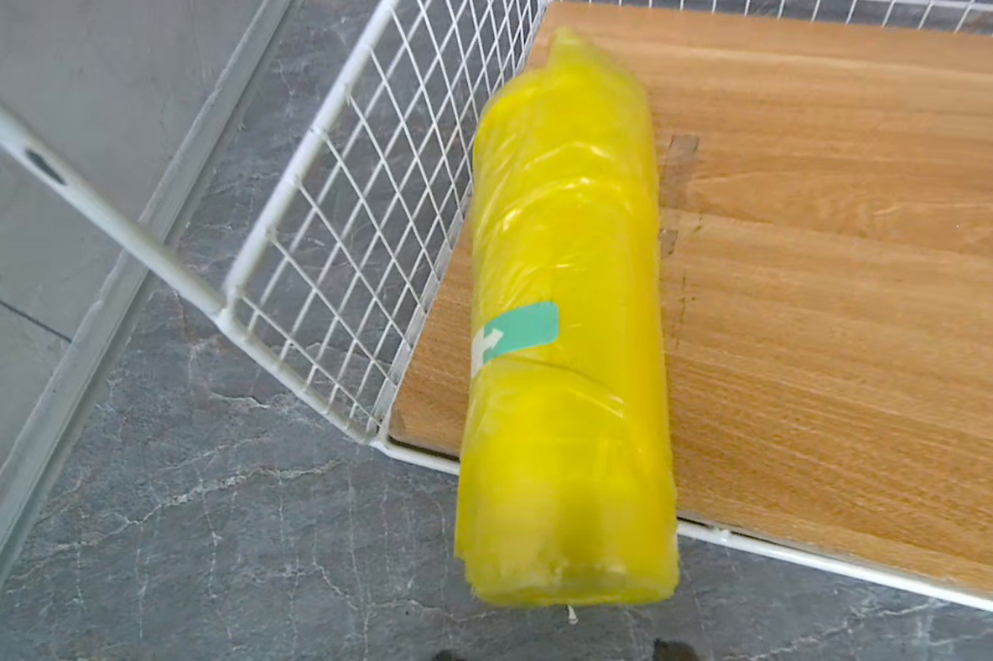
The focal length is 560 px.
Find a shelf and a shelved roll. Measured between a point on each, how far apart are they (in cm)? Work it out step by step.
Shelf: at (976, 278), depth ≈ 17.3 cm
Shelved roll: at (566, 304), depth ≈ 12.3 cm
Offset across the image ≈ 12.7 cm
Depth offset = 17.3 - 12.3 = 5.0 cm
Distance = √(offset across the image² + depth offset²) = √(12.7² + 5.0²) = 13.6 cm
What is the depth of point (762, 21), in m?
0.227
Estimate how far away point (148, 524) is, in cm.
17.9
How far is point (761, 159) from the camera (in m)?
0.198
